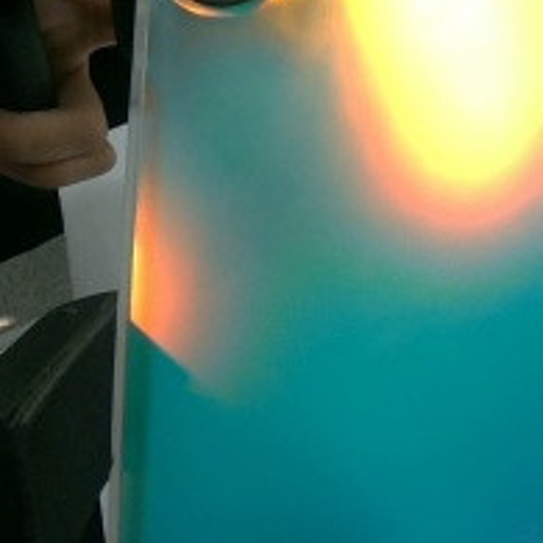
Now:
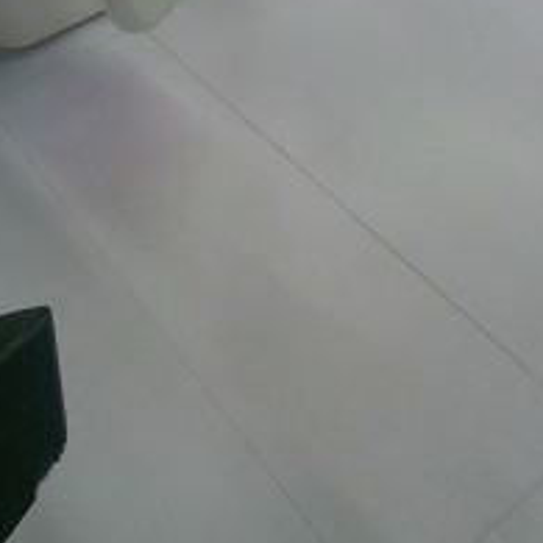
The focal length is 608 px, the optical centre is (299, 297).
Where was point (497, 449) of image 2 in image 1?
out of view
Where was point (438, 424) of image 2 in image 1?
out of view
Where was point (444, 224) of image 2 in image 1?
out of view
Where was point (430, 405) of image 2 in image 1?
out of view
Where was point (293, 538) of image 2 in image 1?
out of view
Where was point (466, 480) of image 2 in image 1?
out of view
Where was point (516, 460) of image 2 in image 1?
out of view
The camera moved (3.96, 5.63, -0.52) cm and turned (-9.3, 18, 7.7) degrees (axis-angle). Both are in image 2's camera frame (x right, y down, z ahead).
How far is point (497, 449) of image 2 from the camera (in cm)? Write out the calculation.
Match in image 1: out of view, so can't triangulate
Depth ≈ 20.0 cm
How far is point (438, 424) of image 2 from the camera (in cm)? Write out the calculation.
Match in image 1: out of view, so can't triangulate
Depth ≈ 20.6 cm
